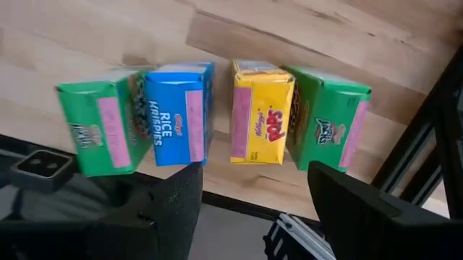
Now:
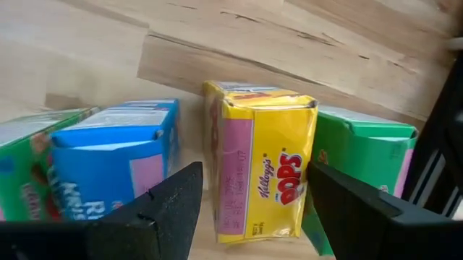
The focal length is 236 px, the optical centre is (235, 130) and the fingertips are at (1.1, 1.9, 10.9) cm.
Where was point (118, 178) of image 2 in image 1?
[178, 101]
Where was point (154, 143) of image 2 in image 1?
[198, 83]
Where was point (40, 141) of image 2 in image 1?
[131, 80]
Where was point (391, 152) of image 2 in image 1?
[347, 102]
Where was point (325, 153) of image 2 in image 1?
[308, 101]
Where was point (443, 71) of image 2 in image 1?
[452, 49]
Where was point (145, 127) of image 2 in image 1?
[194, 73]
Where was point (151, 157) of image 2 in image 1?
[196, 90]
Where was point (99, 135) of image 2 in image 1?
[169, 75]
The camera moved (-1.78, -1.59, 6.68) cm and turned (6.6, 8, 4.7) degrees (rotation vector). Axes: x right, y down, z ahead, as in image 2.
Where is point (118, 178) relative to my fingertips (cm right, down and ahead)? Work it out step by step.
Same point in image 1: (178, 101)
Lens distortion: small
Corrected for the turn = (178, 101) rotated by (-6.6, -8, -4.7) degrees = (141, 134)
Disparity in y = 134 - 178 = -44 px
Pixels from centre = 134 - 130 = 4 px
Depth = (focal length * move down - pixels from centre * move ahead) / disparity = (236 * (-1.59) - 4 * 6.68) / (-44) = (-375.24 - 26.72) / (-44) = -401.96 / (-44) = 9.1 cm
Right of the camera = (x - centre x) * depth / focal length = (118 - 235) * 9.1 / 236 = -4.5 cm
Down from the camera = (y - centre y) * depth / focal length = (178 - 130) * 9.1 / 236 = 1.9 cm
Offset = (right, down, depth) - fingertips = (-4.5, 1.9, 9.1) - (1.1, 1.9, 10.9) = (-5.6, 0.0, -1.8) cm
Would the fingertips close on that exact spot? no
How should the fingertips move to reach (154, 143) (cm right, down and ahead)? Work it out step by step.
Same point in image 1: (198, 83)
Lens distortion: small
Corrected for the turn = (198, 83) rotated by (-6.6, -8, -4.7) degrees = (161, 114)
Disparity in y = 114 - 143 = -29 px
Pixels from centre = 114 - 130 = -16 px
Depth = (focal length * move down - pixels from centre * move ahead) / disparity = (236 * (-1.59) - (-16) * 6.68) / (-29) = (-375.24 - (-106.88)) / (-29) = -268.36 / (-29) = 9.3 cm
Right of the camera = (x - centre x) * depth / focal length = (154 - 235) * 9.3 / 236 = -3.2 cm
Down from the camera = (y - centre y) * depth / focal length = (143 - 130) * 9.3 / 236 = 0.5 cm
Offset = (right, down, depth) - fingertips = (-3.2, 0.5, 9.3) - (1.1, 1.9, 10.9) = (-4.3, -1.4, -1.6) cm
Would the fingertips close on that exact spot? no
